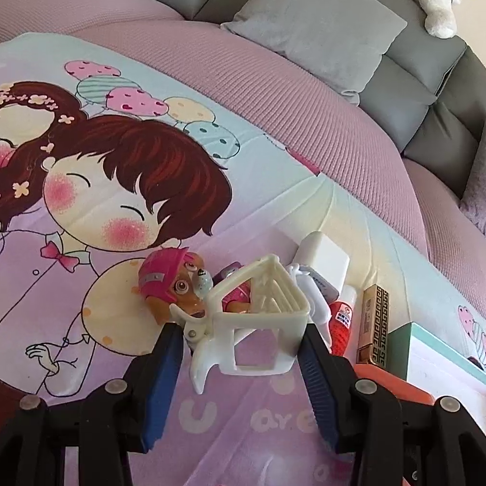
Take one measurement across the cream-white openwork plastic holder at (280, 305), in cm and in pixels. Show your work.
Actual span ≈ 4.7 cm
Edge pixels: (186, 341), (308, 304)
Span in pixels = sqrt((308 - 186)^2 + (341 - 304)^2) = 127 px
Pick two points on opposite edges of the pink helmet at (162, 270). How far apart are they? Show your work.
Actual span ≈ 2.7 cm
Edge pixels: (153, 296), (171, 248)
Span in pixels = sqrt((171 - 153)^2 + (296 - 248)^2) = 51 px
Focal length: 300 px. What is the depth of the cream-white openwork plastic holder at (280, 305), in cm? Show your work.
Depth = focal length * actual span / span in pixels = 300 * 4.7 / 127 = 11.1 cm
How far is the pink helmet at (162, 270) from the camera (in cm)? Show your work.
Depth = focal length * actual span / span in pixels = 300 * 2.7 / 51 = 15.9 cm
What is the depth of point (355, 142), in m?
0.485
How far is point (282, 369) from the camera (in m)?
0.116
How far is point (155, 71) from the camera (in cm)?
32.3
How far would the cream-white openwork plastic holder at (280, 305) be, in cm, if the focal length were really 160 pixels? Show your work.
Depth = focal length * actual span / span in pixels = 160 * 4.7 / 127 = 5.9 cm
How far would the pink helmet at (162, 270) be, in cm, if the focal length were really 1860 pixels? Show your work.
Depth = focal length * actual span / span in pixels = 1860 * 2.7 / 51 = 98.5 cm
